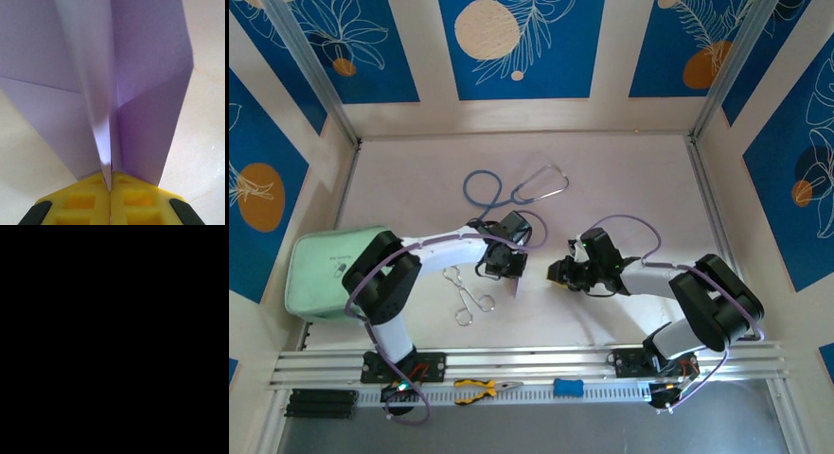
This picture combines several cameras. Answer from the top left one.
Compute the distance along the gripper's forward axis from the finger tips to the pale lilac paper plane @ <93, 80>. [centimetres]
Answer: 1.9cm
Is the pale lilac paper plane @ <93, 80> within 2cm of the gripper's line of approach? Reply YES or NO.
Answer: NO
